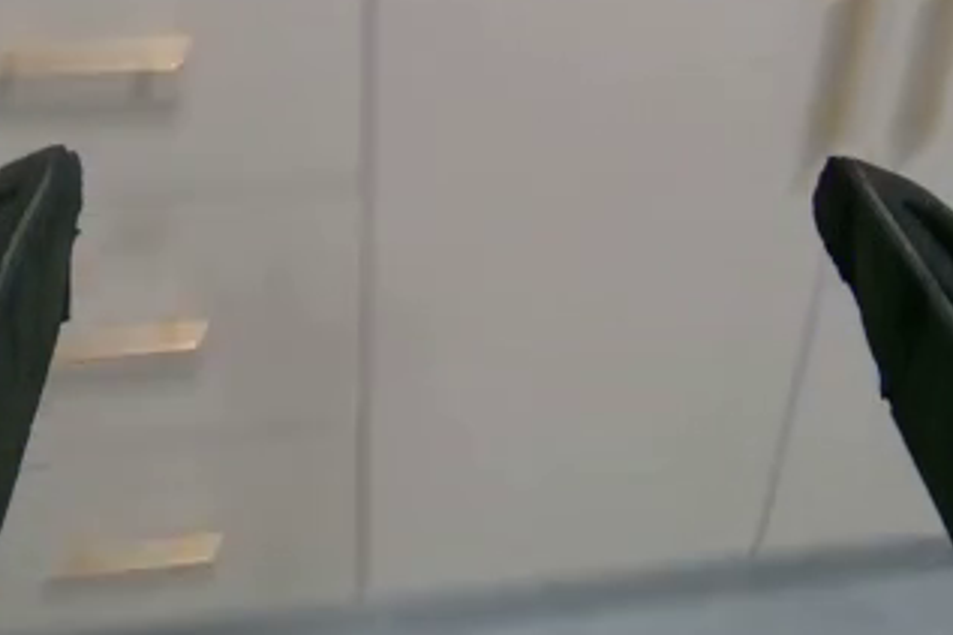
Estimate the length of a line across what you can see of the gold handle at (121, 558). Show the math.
Physical size ≈ 14.7 cm
Edge pixels: (60, 564), (218, 549)
Apparent size = √((218 − 60)² + (564 − 549)²) = 159 px
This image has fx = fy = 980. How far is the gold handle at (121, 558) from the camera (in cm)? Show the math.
Depth = focal length × physical size / apparent size = 980 × 14.7 / 159 = 90.6 cm
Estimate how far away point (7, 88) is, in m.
0.69
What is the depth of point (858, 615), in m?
1.03
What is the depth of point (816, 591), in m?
1.06
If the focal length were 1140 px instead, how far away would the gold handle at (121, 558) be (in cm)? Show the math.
Depth = focal length × physical size / apparent size = 1140 × 14.7 / 159 = 105.4 cm
